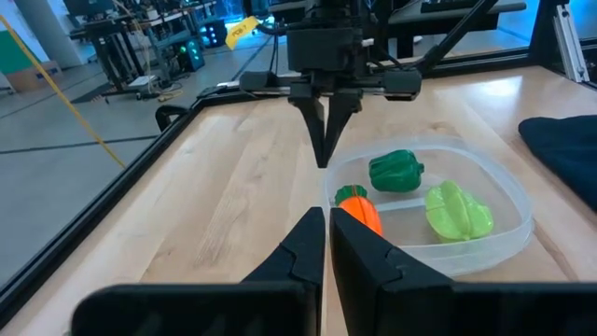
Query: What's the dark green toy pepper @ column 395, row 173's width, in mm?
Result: around 59mm
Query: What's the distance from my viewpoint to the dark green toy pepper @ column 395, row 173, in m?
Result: around 0.328m
